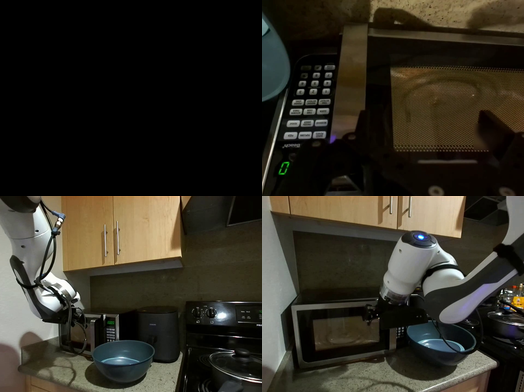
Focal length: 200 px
From where this photo was taken, how far away is the silver handle at (x=351, y=82)? Tell me briefly.
Looks like 8.7 in.
please estimate depth for the point at (x=285, y=133)
Tell me briefly.
10.2 in or so.
From the camera's viewpoint, is the point at (x=365, y=139) closer in than the point at (x=265, y=49)? Yes or no?
yes
Which has more distance from the camera: the black button panel at (x=311, y=106) or the point at (x=340, y=26)? Tell me briefly.
Farther: the point at (x=340, y=26)
How far does the camera sit from the point at (x=362, y=97)? Tell me briefly.
Depth: 8.4 in.
what depth is the point at (x=276, y=130) at
Tell me briefly.
Depth: 10.2 in.
